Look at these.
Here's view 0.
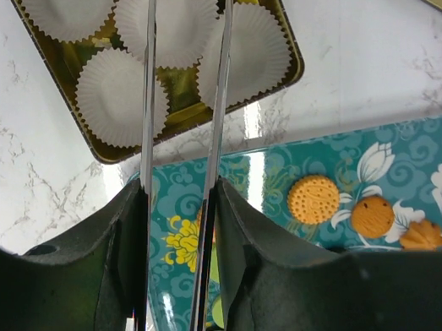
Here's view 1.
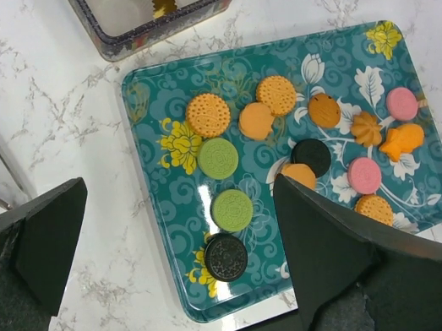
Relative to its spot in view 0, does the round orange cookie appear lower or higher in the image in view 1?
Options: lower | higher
higher
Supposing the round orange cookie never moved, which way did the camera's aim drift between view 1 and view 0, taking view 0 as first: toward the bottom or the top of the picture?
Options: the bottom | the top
the bottom
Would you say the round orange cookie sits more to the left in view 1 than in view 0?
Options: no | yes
yes
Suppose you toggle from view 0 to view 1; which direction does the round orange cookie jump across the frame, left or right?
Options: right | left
left
